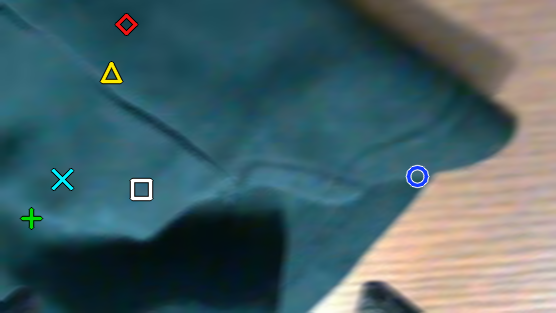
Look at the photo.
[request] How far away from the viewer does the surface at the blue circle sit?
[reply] 17.5 cm
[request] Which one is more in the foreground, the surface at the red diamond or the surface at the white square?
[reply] The surface at the red diamond
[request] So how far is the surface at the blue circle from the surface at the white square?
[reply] 8.3 cm
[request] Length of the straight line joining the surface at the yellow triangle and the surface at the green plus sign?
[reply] 5.8 cm
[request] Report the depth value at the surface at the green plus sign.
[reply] 16.7 cm
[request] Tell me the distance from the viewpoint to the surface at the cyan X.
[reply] 16.1 cm
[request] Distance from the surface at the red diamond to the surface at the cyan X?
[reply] 5.3 cm
